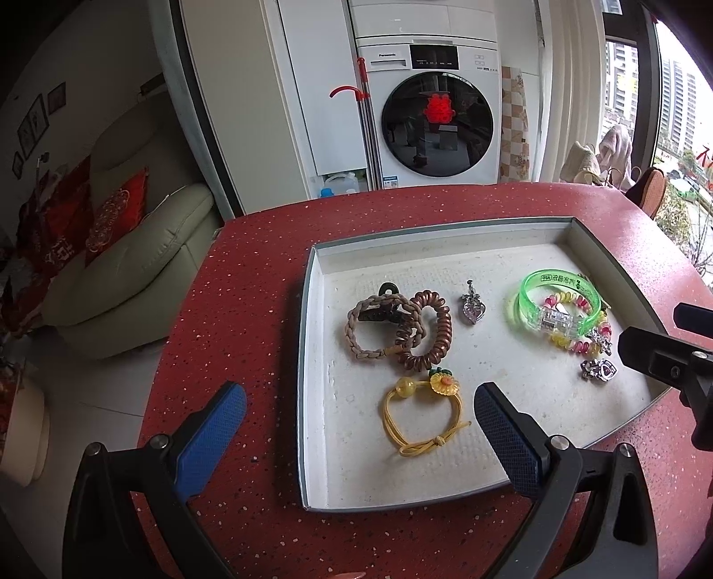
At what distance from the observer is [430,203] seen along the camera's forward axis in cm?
34.4

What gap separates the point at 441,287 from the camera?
23.3 centimetres

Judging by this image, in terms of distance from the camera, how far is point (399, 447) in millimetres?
152

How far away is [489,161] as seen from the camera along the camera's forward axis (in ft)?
3.519

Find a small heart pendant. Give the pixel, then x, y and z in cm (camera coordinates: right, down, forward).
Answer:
(472, 307), at (9.0, 0.2, 20.6)

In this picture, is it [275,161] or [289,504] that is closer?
[289,504]

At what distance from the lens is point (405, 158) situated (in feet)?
3.524

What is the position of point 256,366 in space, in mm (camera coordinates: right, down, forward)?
(-86, 51, 213)

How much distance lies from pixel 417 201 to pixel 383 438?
1.008 feet

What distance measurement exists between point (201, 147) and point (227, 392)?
1.001 meters

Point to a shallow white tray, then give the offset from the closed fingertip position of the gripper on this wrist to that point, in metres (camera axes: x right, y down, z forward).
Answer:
(321, 338), offset (-0.030, -0.008, 0.085)

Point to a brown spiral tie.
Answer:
(430, 332)

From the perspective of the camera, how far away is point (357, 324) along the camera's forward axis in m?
0.220

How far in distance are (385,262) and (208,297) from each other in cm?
20.4

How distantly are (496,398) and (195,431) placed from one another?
0.348 feet

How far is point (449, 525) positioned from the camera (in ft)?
0.374

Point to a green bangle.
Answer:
[556,303]

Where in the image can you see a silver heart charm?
[599,369]

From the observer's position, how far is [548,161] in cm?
91.7

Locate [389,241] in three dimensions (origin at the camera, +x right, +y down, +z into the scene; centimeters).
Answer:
(2.8, -5.8, 24.9)

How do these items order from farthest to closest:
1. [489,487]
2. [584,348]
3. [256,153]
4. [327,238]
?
[256,153] > [327,238] > [584,348] > [489,487]

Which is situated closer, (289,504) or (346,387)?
(289,504)

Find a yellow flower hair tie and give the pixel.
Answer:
(419,411)
